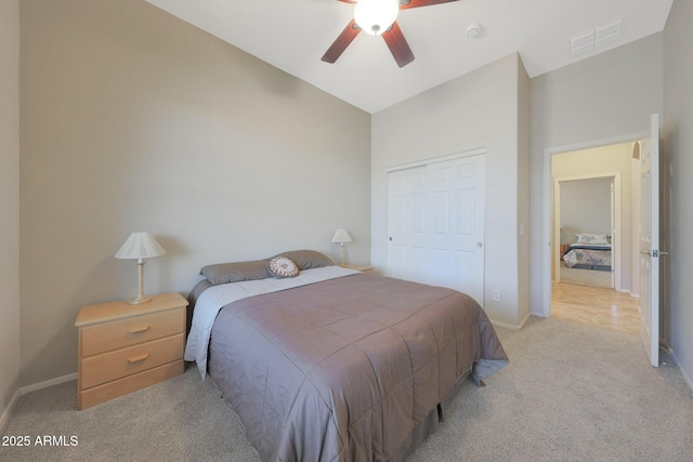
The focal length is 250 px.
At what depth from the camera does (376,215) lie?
4094 millimetres

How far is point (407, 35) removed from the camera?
2.39 m

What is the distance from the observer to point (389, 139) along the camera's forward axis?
152 inches

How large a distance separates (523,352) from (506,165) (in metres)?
1.86

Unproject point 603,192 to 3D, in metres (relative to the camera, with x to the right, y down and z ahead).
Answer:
(6.64, -1.01, 6.53)

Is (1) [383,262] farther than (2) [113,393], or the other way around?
(1) [383,262]

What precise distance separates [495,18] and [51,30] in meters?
3.41

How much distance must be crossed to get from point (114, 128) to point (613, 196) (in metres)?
6.91

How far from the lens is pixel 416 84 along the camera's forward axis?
3.26m

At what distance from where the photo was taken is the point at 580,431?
1397 mm

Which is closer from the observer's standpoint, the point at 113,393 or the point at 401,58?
the point at 113,393

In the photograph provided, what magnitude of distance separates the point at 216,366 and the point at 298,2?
2803 mm

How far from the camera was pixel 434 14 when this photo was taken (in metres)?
2.13

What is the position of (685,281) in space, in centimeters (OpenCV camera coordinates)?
(251, 38, 187)

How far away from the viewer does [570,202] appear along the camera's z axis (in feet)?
22.7

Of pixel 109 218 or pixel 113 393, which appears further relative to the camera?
pixel 109 218

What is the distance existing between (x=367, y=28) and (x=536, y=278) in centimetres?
324

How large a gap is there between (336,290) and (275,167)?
1.69 m

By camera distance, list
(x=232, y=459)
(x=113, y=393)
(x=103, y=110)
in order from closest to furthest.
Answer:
(x=232, y=459) → (x=113, y=393) → (x=103, y=110)

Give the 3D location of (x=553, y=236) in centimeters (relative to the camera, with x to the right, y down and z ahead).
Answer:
(403, 11, 491)

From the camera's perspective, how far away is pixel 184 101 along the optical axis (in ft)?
7.55

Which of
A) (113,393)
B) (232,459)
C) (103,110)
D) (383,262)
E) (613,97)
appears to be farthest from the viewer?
(383,262)

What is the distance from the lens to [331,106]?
353cm
